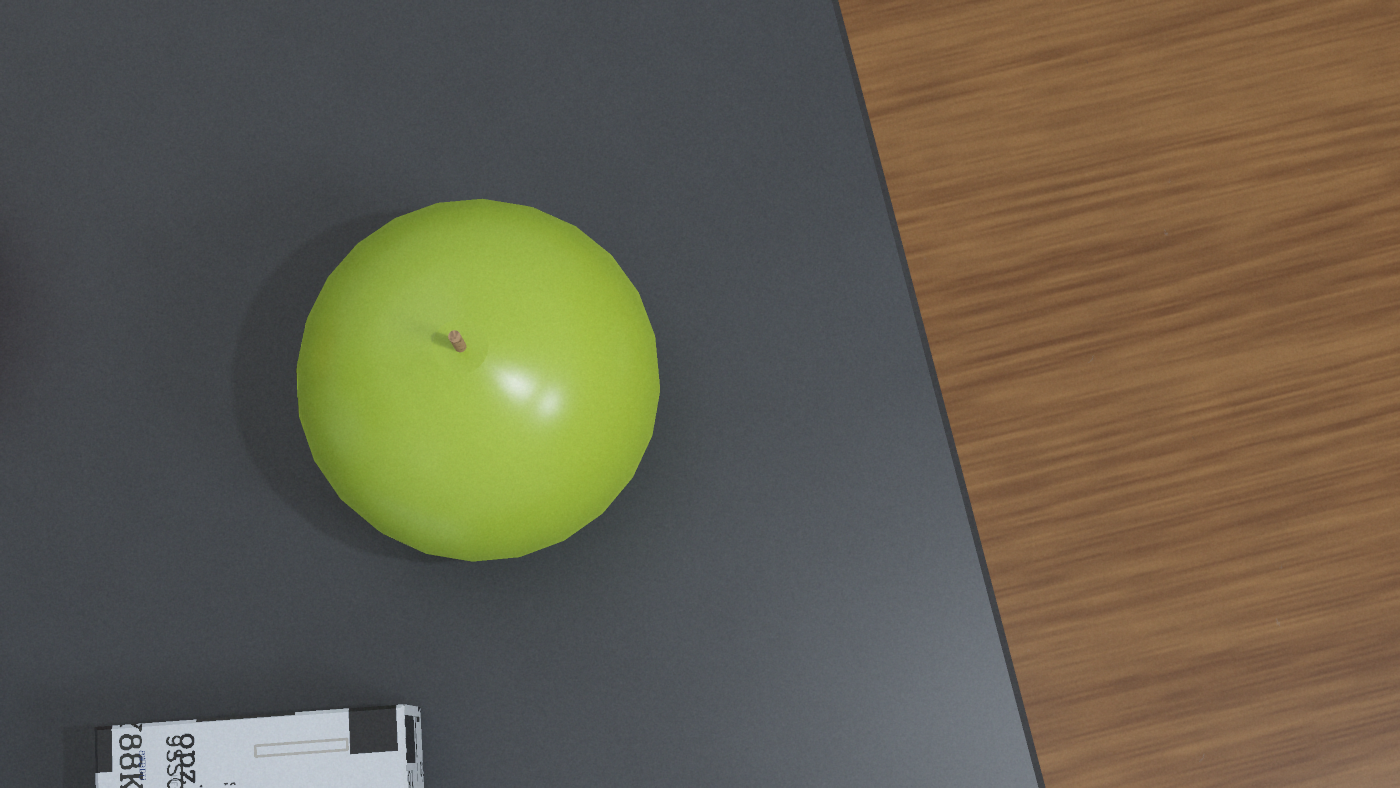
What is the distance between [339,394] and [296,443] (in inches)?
2.74

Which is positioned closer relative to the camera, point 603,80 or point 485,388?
point 485,388

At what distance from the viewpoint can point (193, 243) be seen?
49.5 centimetres

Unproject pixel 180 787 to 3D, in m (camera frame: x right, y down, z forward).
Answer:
(-0.115, 0.087, 0.444)

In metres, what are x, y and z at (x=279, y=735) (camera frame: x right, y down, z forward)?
(-0.094, 0.076, 0.446)

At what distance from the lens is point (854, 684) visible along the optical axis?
47.5 cm

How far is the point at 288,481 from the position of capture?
48.4cm

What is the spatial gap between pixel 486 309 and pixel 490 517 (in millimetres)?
44

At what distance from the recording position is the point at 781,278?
1.618 feet

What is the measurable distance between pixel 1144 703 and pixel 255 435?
91.3cm

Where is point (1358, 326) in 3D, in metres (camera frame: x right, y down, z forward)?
(0.438, -0.045, 1.332)

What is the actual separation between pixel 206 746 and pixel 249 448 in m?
0.08

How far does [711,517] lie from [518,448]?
0.263ft

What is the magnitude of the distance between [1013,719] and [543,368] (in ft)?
0.48

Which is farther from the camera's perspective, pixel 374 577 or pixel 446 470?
pixel 374 577

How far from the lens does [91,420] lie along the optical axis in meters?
0.49

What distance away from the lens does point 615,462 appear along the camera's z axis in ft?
1.42

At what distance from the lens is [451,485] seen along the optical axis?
418mm

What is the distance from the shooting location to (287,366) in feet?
1.60

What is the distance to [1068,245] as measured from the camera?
1.34 meters
